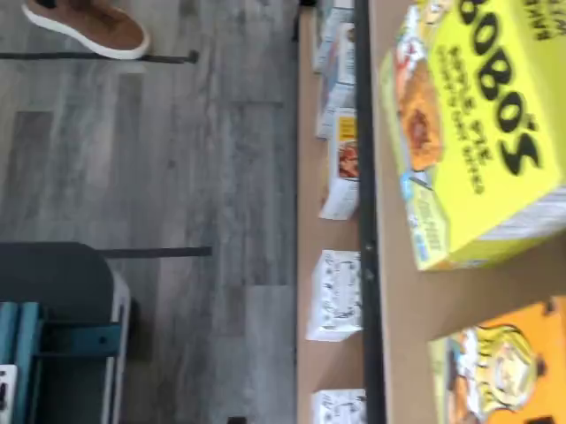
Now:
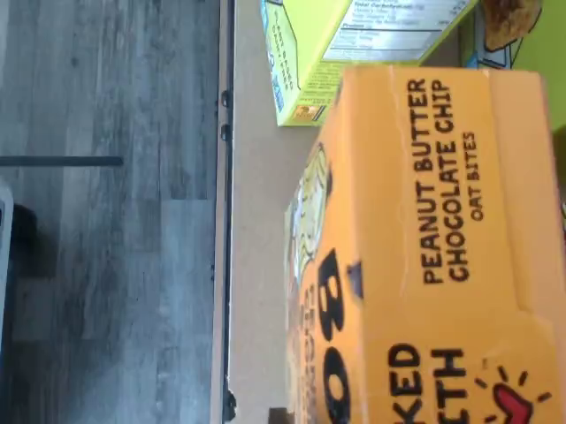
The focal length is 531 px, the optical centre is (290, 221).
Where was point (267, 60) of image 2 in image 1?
[407, 220]
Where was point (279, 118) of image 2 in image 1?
[421, 265]
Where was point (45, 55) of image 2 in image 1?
[145, 158]
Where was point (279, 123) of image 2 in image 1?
[420, 268]
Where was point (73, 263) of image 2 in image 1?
[168, 347]
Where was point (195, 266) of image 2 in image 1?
[277, 349]
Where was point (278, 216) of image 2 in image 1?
[425, 345]
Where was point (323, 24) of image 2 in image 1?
[481, 222]
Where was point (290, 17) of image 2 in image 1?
[441, 202]
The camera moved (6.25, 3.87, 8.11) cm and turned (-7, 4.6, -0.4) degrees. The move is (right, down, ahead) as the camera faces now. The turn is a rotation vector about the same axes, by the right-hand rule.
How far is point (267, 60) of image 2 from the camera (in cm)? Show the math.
In image 1: (407, 220)
Lens distortion: small
Corrected for the turn = (407, 220) rotated by (7, -4.6, 0.4) degrees = (364, 156)
Shift in x = 364 - 267 = 97 px
Pixels from centre = 364 - 290 = 74 px
Depth = (focal length * move right - pixels from centre * move ahead) / shift = (531 * 6.25 - 74 * 8.11) / 97 = (3318.75 - 600.14) / 97 = 2718.61 / 97 = 28.0 cm
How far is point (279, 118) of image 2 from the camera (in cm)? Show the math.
In image 1: (421, 265)
Lens distortion: small
Corrected for the turn = (421, 265) rotated by (7, -4.6, 0.4) degrees = (376, 201)
Shift in x = 376 - 279 = 97 px
Pixels from centre = 376 - 290 = 86 px
Depth = (focal length * move right - pixels from centre * move ahead) / shift = (531 * 6.25 - 86 * 8.11) / 97 = (3318.75 - 697.46) / 97 = 2621.29 / 97 = 27.0 cm
